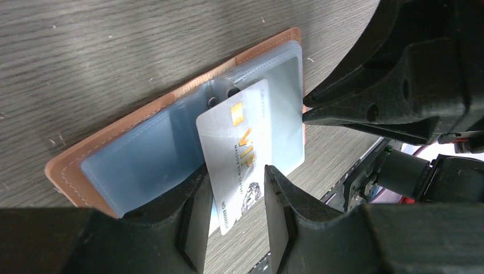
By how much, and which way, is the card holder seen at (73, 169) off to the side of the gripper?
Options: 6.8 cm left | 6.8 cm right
6.8 cm left
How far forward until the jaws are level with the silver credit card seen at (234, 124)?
0.7 cm.
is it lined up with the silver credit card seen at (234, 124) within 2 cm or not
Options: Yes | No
No
